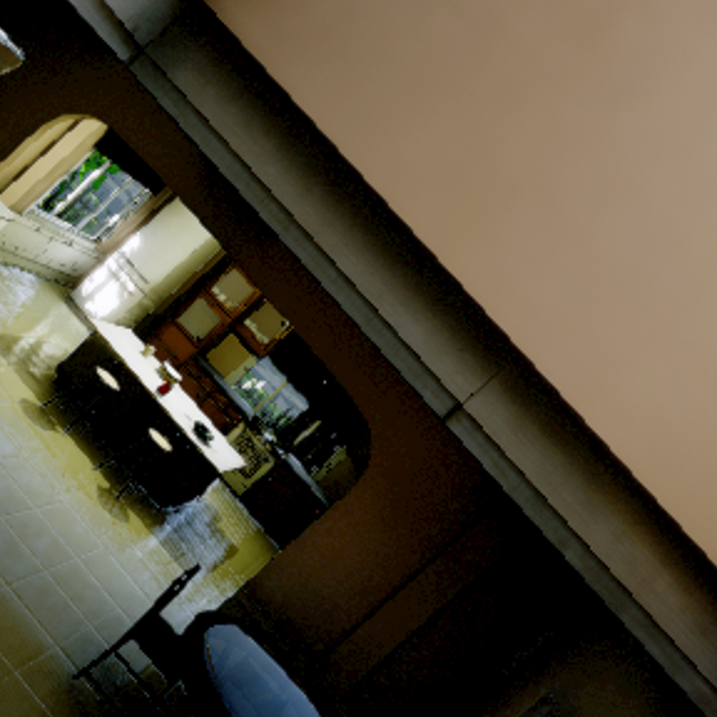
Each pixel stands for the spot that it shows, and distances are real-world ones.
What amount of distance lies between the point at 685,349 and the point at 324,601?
5339 mm

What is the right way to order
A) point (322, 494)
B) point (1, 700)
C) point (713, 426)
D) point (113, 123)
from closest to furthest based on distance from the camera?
point (713, 426) < point (1, 700) < point (113, 123) < point (322, 494)

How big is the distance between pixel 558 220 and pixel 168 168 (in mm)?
5722

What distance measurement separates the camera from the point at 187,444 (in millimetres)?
8250

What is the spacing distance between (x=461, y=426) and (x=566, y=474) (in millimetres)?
227

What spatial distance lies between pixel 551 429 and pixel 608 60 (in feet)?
2.36

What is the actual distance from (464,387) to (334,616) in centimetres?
517

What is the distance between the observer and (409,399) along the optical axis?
641 cm

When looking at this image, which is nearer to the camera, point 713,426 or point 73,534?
point 713,426

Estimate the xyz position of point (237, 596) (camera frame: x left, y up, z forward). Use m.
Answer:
(0.96, -1.92, 6.41)

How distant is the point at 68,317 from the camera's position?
10.8 meters

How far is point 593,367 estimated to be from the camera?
149 cm

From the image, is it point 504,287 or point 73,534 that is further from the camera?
point 73,534

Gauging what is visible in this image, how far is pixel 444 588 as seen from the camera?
624cm

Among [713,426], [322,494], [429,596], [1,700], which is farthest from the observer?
[322,494]

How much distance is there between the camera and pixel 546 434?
158 cm

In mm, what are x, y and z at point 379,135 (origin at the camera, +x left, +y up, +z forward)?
(-45, 433, 1565)

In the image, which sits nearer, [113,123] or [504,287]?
[504,287]

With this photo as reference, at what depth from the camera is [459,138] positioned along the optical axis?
155 cm

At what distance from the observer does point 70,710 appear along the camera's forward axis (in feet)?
15.6

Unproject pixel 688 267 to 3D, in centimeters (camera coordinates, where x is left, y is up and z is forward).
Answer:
(-63, 17, 149)

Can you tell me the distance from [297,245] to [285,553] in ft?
16.8

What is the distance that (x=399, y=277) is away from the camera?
5.34 ft
